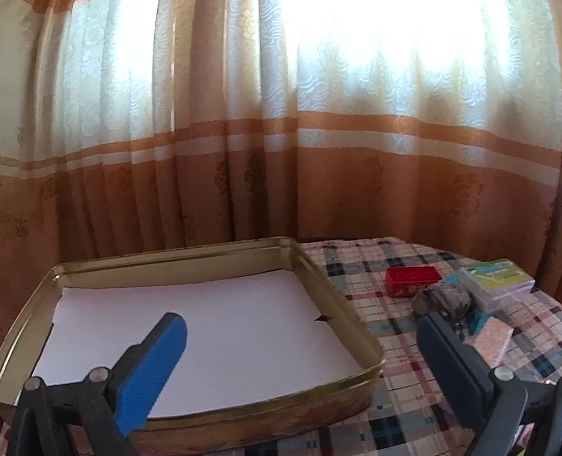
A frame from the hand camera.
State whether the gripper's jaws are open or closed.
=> Open
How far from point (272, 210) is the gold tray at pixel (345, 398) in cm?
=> 45.1
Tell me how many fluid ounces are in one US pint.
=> One US pint contains 16 US fluid ounces.
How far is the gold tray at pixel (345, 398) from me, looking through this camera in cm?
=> 14.1
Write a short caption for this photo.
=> Gripper over a tray and small objects on a plaid cloth
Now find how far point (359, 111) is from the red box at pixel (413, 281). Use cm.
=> 35.5
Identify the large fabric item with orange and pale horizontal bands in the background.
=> It is a curtain hanging in front of a bright window.
